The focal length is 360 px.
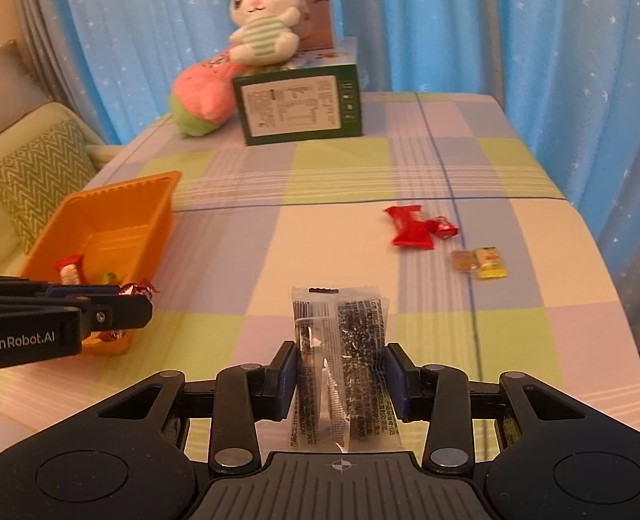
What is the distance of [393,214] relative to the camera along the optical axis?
0.412 m

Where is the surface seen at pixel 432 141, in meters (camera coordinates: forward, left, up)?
(0.547, -0.177, 0.188)

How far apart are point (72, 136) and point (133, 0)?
55.1 cm

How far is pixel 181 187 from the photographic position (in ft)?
1.795

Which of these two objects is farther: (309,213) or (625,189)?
(625,189)

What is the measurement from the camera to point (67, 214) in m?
0.457

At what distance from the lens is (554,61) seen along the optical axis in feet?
2.020

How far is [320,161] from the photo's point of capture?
53.8 centimetres

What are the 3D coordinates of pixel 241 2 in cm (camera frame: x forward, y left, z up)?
(48.7, 13.5, 42.0)

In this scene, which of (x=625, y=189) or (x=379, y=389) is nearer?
(x=379, y=389)

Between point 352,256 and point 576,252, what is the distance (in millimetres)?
261

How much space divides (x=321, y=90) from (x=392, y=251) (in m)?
0.301

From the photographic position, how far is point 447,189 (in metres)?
0.454

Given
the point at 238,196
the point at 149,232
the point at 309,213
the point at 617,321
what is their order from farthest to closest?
the point at 238,196
the point at 309,213
the point at 149,232
the point at 617,321

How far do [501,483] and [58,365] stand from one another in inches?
17.53

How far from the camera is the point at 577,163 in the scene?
2.317ft

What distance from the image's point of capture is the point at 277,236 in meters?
0.434

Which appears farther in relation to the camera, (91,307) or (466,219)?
(466,219)

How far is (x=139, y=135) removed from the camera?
0.755 meters

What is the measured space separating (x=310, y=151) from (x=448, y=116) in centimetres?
27.1

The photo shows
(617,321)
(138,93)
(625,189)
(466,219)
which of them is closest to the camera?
(617,321)

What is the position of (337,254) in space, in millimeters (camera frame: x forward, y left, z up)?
(401, -19, 6)

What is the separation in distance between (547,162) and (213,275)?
32.98 inches
